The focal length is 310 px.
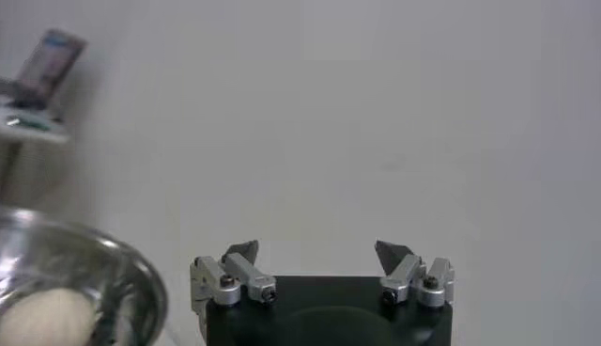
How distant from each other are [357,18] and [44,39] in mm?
1104

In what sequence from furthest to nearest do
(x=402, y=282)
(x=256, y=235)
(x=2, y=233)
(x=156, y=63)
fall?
(x=156, y=63), (x=256, y=235), (x=2, y=233), (x=402, y=282)

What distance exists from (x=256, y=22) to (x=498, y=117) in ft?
1.640

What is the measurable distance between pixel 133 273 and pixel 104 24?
1.033m

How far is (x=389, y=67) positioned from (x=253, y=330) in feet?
1.466

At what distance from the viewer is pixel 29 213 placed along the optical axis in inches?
14.55

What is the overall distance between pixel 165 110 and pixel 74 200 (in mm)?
467

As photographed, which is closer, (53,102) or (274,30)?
(274,30)

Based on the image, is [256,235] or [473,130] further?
[256,235]

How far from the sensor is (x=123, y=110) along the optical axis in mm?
891

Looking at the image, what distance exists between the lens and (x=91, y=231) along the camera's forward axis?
1.282ft

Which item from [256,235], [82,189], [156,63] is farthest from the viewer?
[82,189]

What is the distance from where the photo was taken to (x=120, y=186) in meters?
0.815

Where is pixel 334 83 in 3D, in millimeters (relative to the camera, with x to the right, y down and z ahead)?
(51, -151, 509)

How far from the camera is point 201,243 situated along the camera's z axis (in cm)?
60.3

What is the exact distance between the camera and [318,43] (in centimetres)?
54.5

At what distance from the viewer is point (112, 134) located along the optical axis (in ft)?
2.949

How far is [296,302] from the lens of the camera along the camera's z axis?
14.4 centimetres

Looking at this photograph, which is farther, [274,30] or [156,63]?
[156,63]

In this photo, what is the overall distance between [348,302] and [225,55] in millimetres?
661

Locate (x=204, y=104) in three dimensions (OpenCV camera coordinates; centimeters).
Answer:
(-22.4, -15.6, 68.9)

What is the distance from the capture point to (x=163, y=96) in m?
0.792

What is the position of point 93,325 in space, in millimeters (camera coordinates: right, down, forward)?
(-219, 157, 317)
